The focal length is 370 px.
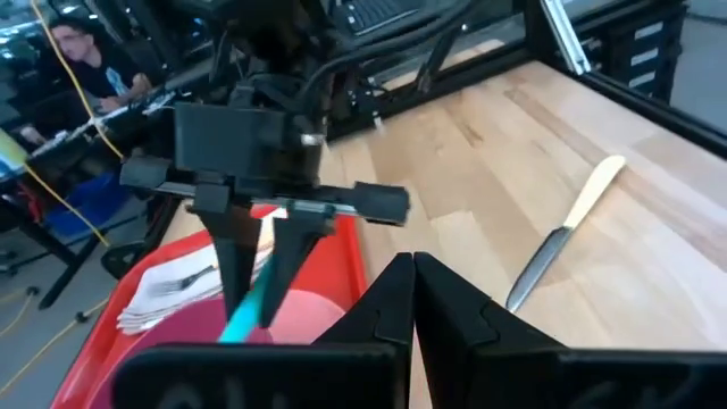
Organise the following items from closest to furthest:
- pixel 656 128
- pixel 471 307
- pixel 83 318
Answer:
pixel 471 307 < pixel 656 128 < pixel 83 318

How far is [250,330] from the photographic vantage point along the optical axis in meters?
0.219

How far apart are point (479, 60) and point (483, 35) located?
0.404 ft

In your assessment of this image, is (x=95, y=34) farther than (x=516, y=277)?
Yes

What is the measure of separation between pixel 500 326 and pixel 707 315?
29.2 cm

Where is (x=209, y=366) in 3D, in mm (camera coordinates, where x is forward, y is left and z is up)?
(36, 16, -16)

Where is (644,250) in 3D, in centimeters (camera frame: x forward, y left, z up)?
(30.6, -23.3, -3.6)

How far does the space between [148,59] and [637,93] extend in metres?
3.064

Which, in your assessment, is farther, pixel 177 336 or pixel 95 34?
pixel 95 34

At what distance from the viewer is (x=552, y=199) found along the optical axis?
1.262 ft

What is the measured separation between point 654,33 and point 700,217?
485 millimetres

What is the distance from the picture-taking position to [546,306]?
29.9 centimetres

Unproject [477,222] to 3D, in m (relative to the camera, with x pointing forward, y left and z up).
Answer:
(0.398, -0.120, -0.015)

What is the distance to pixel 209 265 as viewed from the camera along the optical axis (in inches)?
19.14

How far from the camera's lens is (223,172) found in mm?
192

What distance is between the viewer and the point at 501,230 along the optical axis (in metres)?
0.378

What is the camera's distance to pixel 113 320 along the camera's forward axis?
0.472m

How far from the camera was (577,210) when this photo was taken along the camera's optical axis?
359mm

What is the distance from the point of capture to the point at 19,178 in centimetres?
179.4

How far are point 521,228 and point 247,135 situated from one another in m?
0.291

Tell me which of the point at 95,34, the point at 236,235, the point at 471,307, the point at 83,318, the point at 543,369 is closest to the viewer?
the point at 543,369

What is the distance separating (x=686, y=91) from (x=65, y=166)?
9.631ft

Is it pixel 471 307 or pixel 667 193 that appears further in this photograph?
pixel 667 193
